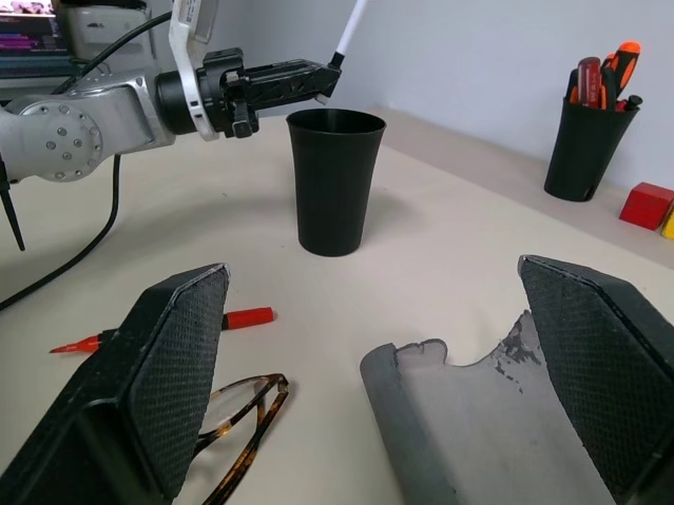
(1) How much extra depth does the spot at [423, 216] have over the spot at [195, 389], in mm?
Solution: Approximately 391 millimeters.
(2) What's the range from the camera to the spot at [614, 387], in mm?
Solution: Approximately 67 millimeters.
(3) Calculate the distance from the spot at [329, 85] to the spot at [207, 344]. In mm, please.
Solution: Approximately 288 millimeters.
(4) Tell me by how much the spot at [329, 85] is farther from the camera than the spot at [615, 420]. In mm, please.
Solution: Approximately 262 millimeters.
